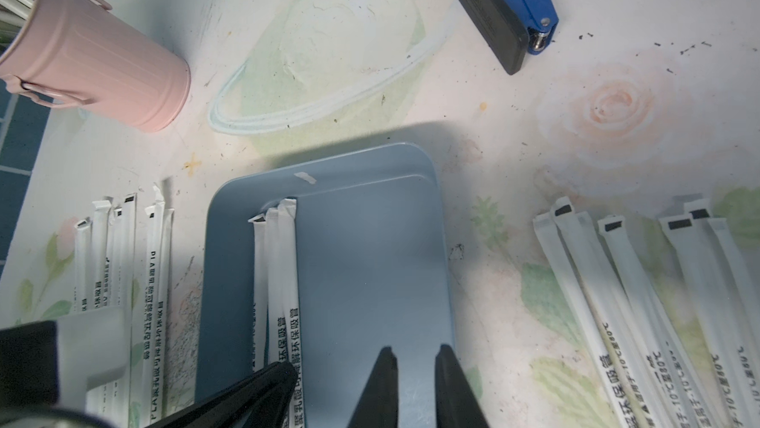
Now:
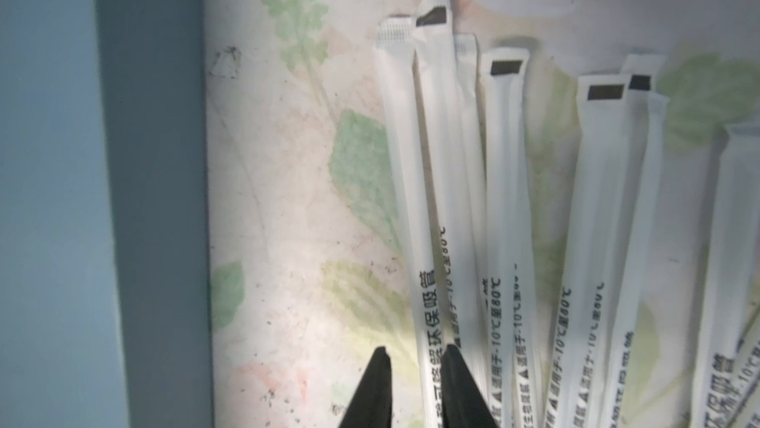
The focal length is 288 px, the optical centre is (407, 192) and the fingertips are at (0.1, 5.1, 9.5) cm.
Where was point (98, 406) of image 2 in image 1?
out of view
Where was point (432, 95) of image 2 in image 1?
[575, 248]
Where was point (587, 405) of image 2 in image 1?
out of view
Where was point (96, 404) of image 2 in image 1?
out of view
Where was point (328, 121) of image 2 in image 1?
[515, 271]
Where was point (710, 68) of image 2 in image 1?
[745, 195]
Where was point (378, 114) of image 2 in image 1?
[543, 262]
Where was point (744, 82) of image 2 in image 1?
out of view
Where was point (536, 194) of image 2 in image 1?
[661, 292]
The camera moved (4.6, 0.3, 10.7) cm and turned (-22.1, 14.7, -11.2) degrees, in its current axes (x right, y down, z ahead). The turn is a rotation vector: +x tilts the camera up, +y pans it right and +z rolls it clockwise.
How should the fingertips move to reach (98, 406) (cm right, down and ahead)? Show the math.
Match in image 1: out of view, so can't triangulate
Estimated depth ~ 8.0 cm
Right of the camera ~ -8.7 cm
Down from the camera ~ 5.6 cm
Offset = (right, down, depth) - fingertips = (-8.7, 5.6, 8.0) - (0.1, 5.1, 9.5) = (-8.8, 0.5, -1.5) cm
Between the fingers? no
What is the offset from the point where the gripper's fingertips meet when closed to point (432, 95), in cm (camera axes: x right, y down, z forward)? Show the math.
Match in image 1: (575, 248)
Lens distortion: small, but non-square pixels can throw off triangulation
Estimated depth ~ 10.4 cm
Right of the camera ~ 0.9 cm
Down from the camera ~ -3.3 cm
Offset = (right, down, depth) - fingertips = (0.9, -3.3, 10.4) - (0.1, 5.1, 9.5) = (0.8, -8.4, 0.9) cm
Between the fingers? no
